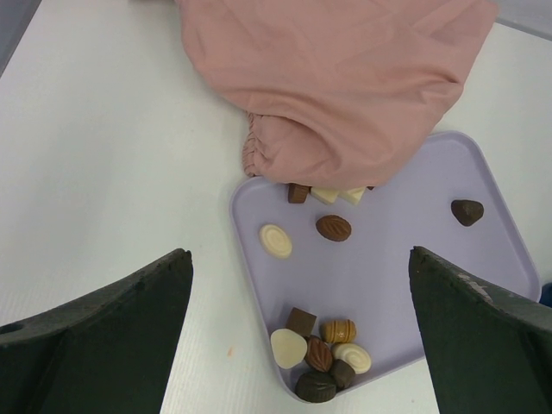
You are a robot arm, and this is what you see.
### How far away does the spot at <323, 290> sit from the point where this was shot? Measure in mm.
~364mm.

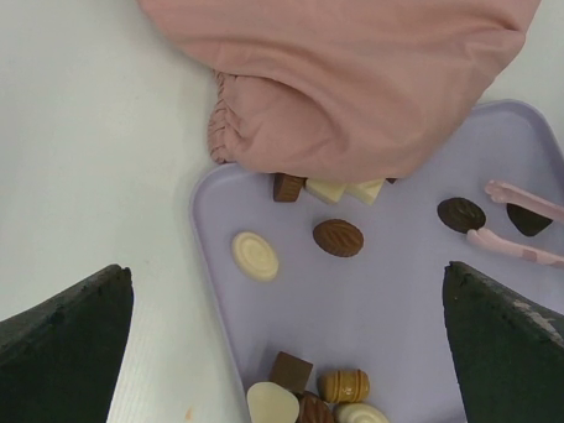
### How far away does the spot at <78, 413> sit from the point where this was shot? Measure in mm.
~112mm.

